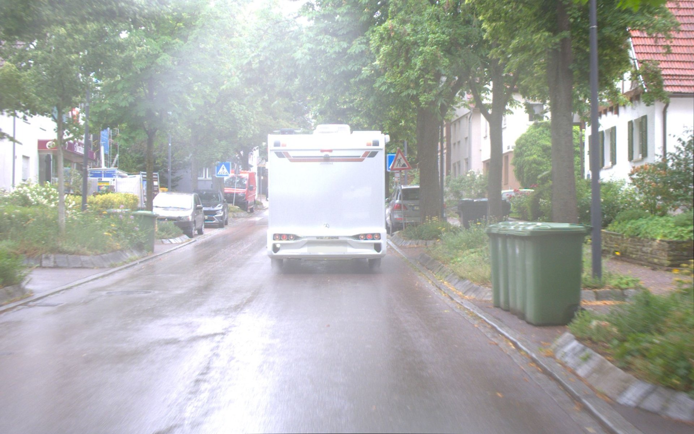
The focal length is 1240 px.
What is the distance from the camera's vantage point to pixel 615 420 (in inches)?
316

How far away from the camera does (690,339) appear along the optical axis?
8.92 m

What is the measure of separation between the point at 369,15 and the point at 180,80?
22.3 ft

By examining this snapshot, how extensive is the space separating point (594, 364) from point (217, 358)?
353 cm

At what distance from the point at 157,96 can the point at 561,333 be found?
27600 millimetres

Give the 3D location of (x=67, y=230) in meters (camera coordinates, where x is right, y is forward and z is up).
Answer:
(-5.69, 25.48, -0.36)

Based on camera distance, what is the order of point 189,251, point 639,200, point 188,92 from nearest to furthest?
point 189,251 < point 639,200 < point 188,92

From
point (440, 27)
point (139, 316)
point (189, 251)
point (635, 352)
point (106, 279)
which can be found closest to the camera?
point (635, 352)

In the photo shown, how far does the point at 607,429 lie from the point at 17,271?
12047mm

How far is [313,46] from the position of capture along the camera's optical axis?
33.0 metres

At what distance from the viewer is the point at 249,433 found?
7.76m

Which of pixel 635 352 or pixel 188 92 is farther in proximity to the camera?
pixel 188 92

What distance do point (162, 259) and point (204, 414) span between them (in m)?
20.4

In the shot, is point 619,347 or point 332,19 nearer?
point 619,347

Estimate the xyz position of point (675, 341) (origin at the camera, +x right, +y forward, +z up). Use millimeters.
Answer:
(2435, 9117, -945)

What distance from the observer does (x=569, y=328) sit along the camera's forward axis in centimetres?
1291

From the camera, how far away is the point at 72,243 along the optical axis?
24.8 metres

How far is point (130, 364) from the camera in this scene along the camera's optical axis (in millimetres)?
10881

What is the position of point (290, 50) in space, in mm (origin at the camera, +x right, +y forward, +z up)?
(-1488, 34217, 4450)

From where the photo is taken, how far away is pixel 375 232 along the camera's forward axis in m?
22.8

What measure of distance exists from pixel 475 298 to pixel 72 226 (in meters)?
11.2

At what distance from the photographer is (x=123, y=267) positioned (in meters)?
25.0

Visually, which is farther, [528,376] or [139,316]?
[139,316]
